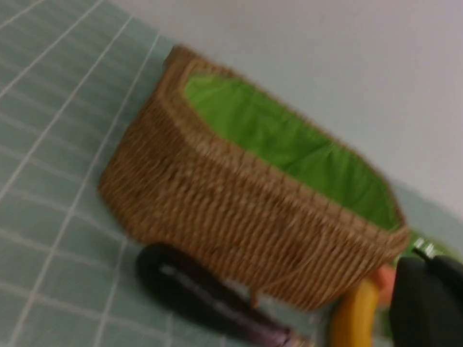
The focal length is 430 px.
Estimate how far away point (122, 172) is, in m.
0.370
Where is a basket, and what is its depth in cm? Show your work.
Location: (233, 217)
Edge pixels: (130, 125), (381, 264)
Apparent span = √((381 - 130)² + (264 - 125)²) = 287 px
True span ≈ 24.3 cm
Depth = focal length · true span / apparent span = 430 · 24.3 / 287 = 36.4 cm
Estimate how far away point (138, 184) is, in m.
0.355
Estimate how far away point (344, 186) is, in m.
0.485
